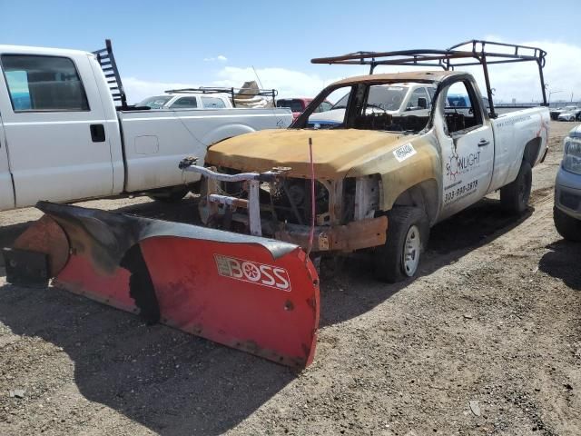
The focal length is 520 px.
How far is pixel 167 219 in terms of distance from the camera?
23.6 ft

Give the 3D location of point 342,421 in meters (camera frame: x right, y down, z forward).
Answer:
(0.28, 1.09, 2.80)

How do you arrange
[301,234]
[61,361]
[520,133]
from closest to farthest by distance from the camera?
[61,361], [301,234], [520,133]

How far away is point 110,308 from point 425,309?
255 cm

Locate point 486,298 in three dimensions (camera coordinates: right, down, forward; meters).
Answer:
(1.63, 0.67, 4.34)

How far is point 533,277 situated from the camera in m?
4.75

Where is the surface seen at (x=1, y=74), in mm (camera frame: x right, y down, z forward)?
(-2967, -1476, 5352)

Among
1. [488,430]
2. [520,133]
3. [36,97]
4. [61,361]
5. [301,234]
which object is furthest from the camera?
[520,133]

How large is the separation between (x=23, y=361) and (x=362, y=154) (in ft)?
9.36

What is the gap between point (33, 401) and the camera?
3016mm

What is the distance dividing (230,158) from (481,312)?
2.46 meters

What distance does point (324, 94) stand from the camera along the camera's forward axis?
618 cm

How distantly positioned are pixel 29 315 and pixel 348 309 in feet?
8.32

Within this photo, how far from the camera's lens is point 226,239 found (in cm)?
329

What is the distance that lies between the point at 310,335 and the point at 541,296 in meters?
2.28

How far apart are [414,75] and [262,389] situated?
3669 millimetres

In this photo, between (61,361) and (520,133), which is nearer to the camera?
(61,361)

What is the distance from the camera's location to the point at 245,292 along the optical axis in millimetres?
3488

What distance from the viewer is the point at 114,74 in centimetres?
681

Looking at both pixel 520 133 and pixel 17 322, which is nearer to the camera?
pixel 17 322

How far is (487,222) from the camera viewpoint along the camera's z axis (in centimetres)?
702

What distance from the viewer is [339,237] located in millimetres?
4051

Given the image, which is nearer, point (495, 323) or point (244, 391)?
point (244, 391)
